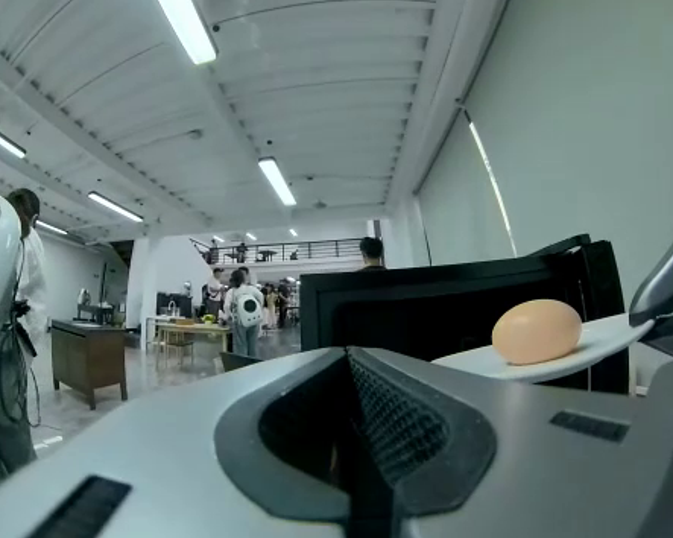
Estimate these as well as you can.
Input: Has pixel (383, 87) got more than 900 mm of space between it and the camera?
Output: yes
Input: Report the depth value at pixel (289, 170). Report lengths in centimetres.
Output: 324.0 cm
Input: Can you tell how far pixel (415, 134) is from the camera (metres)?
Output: 2.304 m
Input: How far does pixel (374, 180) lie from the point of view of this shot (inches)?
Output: 143.1 in
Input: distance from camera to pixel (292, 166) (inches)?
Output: 123.2 in
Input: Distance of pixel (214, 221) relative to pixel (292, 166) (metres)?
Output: 2.217 m
